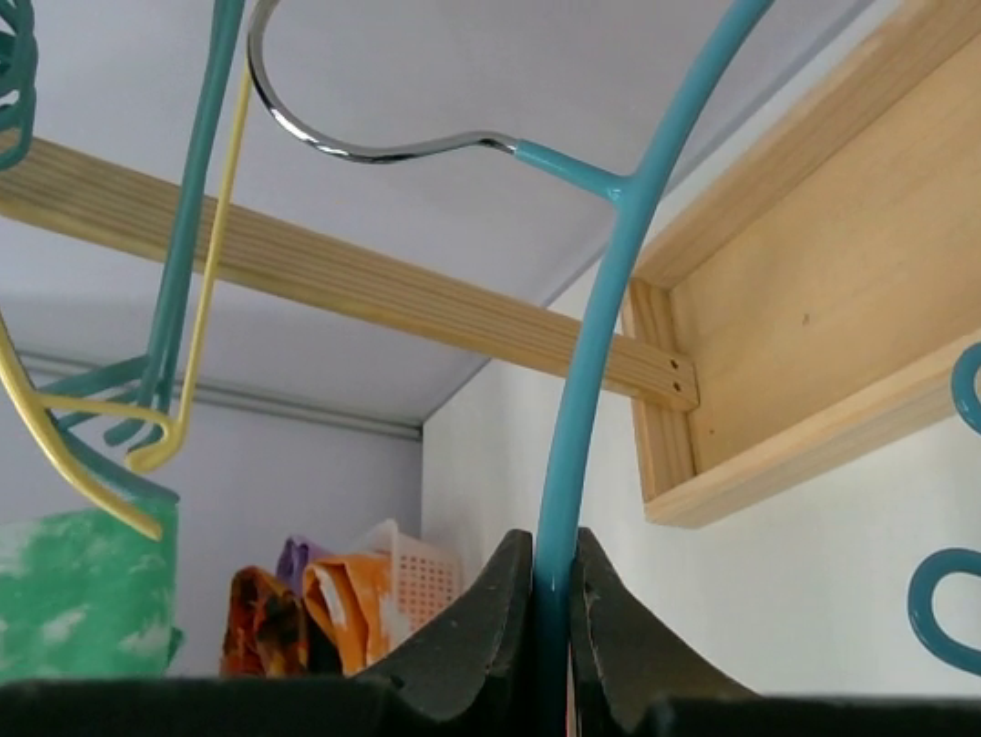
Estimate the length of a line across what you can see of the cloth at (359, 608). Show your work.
Actual size ≈ 8.6 cm
Opposite edges: (317, 623), (393, 598)
Apparent size = √((393 − 317)² + (623 − 598)²) = 80 px
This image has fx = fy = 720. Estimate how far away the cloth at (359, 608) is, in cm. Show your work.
Depth = focal length × actual size ÷ apparent size = 720 × 8.6 ÷ 80 = 77.4 cm
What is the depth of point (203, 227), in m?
0.399
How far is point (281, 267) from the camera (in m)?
0.425
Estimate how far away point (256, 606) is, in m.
0.848
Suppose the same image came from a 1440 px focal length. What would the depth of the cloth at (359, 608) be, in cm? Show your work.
Depth = focal length × actual size ÷ apparent size = 1440 × 8.6 ÷ 80 = 154.8 cm
